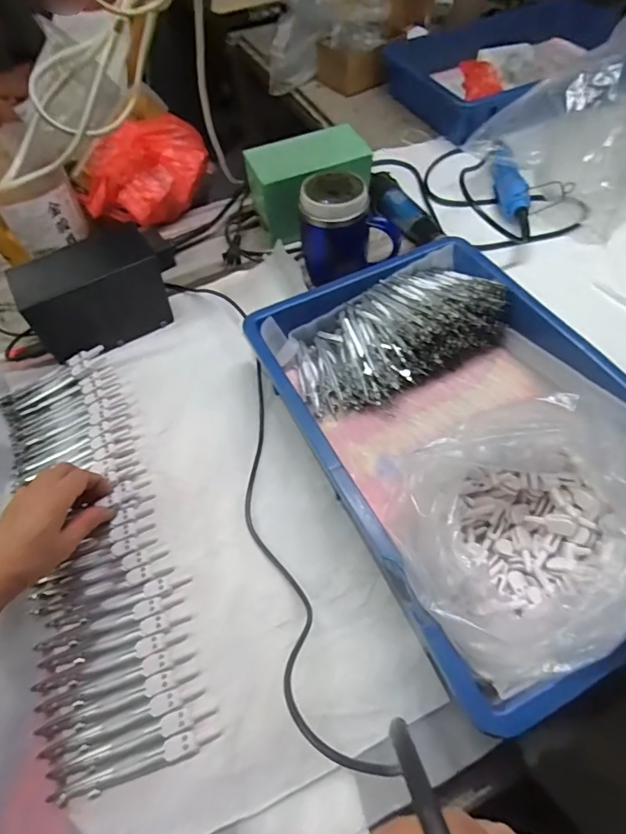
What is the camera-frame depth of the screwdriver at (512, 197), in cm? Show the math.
Edges: (501, 143), (523, 240)
True size across the line of sight ≈ 14.8 cm
Apparent size = √((523 - 501)² + (240 - 143)²) = 99 px
Focal length ≈ 470 px
Distance = focal length · true size / apparent size = 470 · 14.8 / 99 = 70.3 cm
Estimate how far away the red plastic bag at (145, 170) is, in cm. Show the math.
Edges: (85, 169), (206, 169)
True size across the line of sight ≈ 19.0 cm
Apparent size = 206 - 85 = 121 px
Distance = focal length · true size / apparent size = 470 · 19.0 / 121 = 73.8 cm
